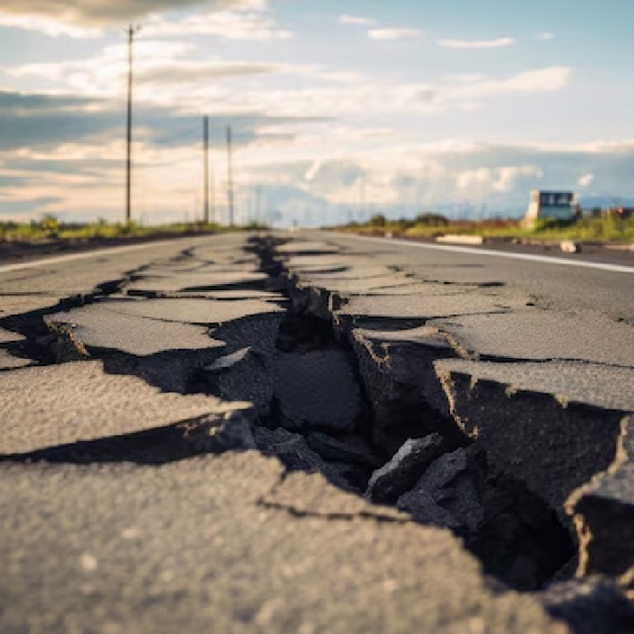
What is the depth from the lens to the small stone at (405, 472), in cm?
217.0
